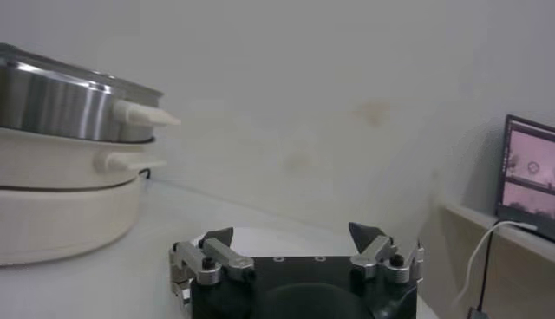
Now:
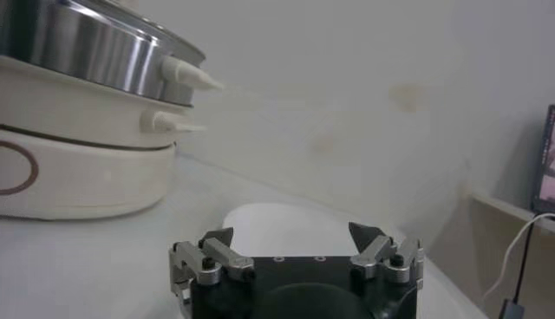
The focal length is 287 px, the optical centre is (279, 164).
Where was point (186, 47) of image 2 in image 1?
[141, 90]
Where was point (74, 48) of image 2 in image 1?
[25, 104]
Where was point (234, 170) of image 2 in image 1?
[210, 192]
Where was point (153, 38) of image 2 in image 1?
[106, 87]
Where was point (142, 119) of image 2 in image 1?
[96, 161]
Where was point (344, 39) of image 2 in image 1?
[309, 62]
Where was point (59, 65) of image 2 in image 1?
[12, 122]
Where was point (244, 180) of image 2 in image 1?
[219, 202]
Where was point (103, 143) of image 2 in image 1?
[60, 187]
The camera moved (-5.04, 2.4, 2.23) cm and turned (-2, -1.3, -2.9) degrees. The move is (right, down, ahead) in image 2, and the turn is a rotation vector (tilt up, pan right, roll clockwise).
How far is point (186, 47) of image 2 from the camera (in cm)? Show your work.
Match in image 1: (141, 90)
Lens distortion: small
Without the rotation = (141, 90) rotated by (2, 1.3, 2.9) degrees = (152, 73)
Parallax in x = 152 - 186 = -34 px
Pixels from centre = 152 - 279 = -127 px
Depth = (focal length * move right - pixels from centre * move ahead) / parallax = (287 * (-5.04) - (-127) * 2.23) / (-34) = (-1446.48 - (-283.21)) / (-34) = -1163.27 / (-34) = 34.2 cm
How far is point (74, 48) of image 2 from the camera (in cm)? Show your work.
Match in image 1: (25, 104)
Lens distortion: small
Without the rotation = (25, 104) rotated by (2, 1.3, 2.9) degrees = (38, 82)
Parallax in x = 38 - 74 = -36 px
Pixels from centre = 38 - 279 = -241 px
Depth = (focal length * move right - pixels from centre * move ahead) / parallax = (287 * (-5.04) - (-241) * 2.23) / (-36) = (-1446.48 - (-537.43)) / (-36) = -909.05 / (-36) = 25.3 cm
